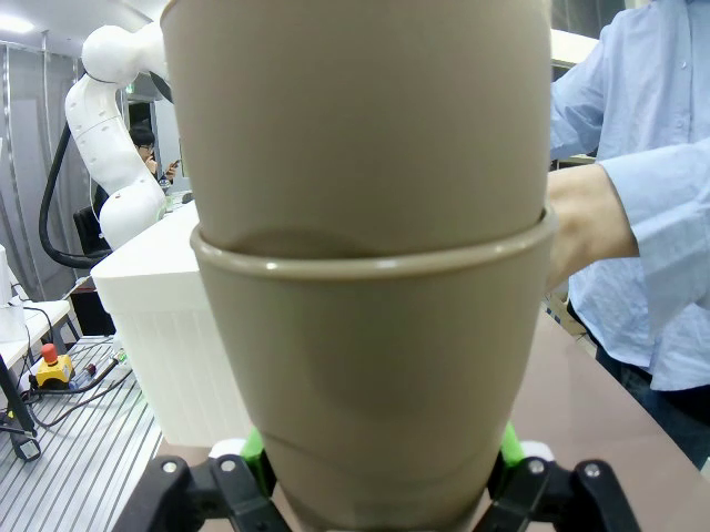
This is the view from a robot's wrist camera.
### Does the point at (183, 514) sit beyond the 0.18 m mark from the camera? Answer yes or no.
no

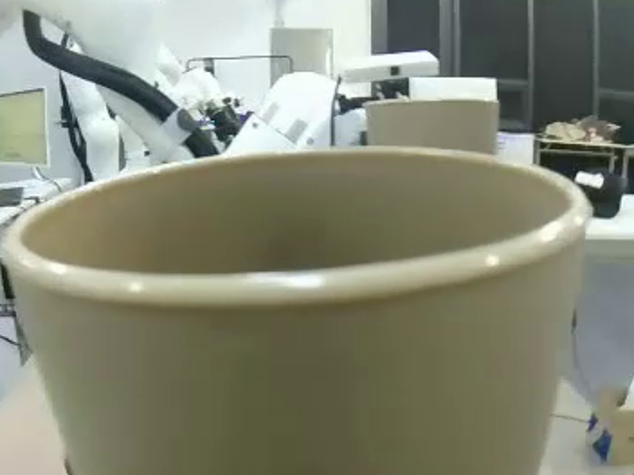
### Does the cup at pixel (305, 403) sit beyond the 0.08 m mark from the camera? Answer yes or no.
no

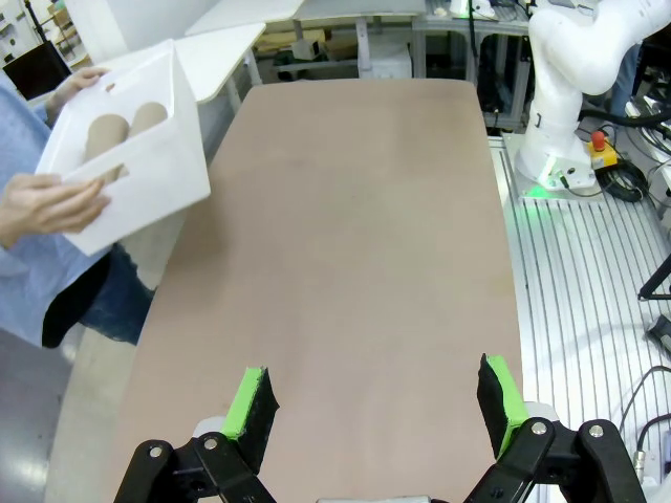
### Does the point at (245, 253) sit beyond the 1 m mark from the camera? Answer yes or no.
no

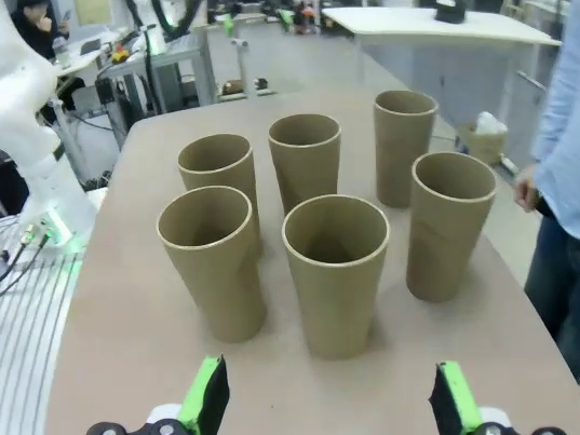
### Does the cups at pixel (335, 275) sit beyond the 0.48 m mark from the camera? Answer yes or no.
no

